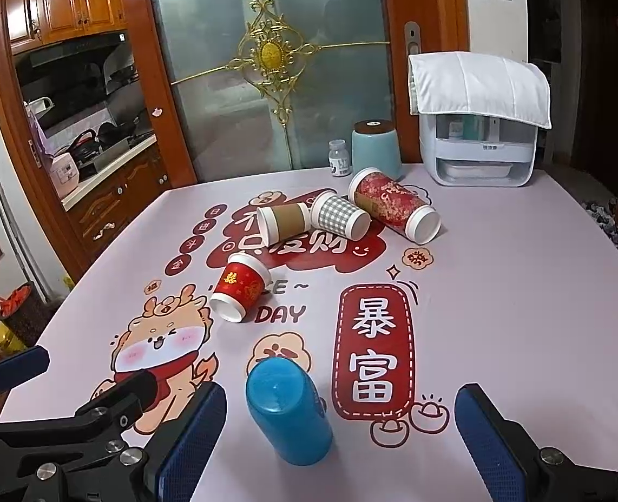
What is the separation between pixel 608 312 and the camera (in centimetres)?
34.2

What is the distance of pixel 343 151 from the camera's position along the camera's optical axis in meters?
0.792

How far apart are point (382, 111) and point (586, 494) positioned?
91.1 cm

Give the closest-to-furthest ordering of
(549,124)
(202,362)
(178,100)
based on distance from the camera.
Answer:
(202,362) → (549,124) → (178,100)

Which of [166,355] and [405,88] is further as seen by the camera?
[405,88]

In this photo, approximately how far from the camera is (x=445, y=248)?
521 mm

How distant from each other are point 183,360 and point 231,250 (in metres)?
0.255

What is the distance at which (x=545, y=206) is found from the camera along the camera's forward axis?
59.0cm

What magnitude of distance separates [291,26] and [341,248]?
0.616 m

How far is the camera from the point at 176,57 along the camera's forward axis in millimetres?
796

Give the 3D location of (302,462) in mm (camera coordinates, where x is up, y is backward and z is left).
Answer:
(-204, -276, 11)

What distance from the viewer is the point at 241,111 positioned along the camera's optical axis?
88.7 centimetres

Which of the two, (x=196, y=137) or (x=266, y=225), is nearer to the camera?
(x=266, y=225)

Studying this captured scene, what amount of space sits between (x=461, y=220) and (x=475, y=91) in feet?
0.886

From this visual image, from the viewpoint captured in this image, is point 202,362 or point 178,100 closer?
point 202,362

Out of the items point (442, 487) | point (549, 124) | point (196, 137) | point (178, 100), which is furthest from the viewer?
point (196, 137)

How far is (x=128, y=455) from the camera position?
0.076 meters

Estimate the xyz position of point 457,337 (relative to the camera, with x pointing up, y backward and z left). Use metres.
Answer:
(-0.104, -0.372, -0.184)

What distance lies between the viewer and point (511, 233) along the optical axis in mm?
529

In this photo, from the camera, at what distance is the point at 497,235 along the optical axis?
0.532 metres

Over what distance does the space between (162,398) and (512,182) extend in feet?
2.672

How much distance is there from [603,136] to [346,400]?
3.335 m

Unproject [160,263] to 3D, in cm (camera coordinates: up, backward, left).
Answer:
(-1.6, -64.8, 31.1)
